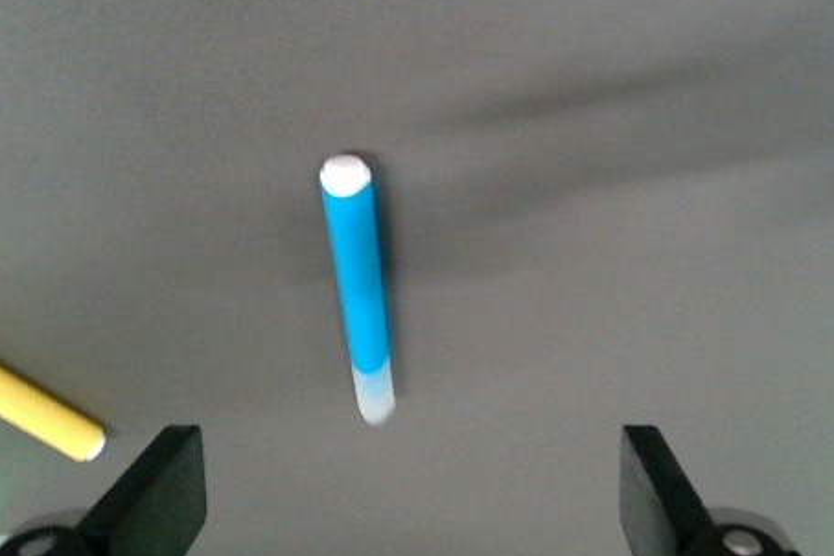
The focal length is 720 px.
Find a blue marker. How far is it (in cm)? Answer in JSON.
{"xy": [359, 291], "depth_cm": 24.2}
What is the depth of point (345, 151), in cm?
21.4
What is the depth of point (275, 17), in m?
0.186
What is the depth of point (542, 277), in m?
0.247
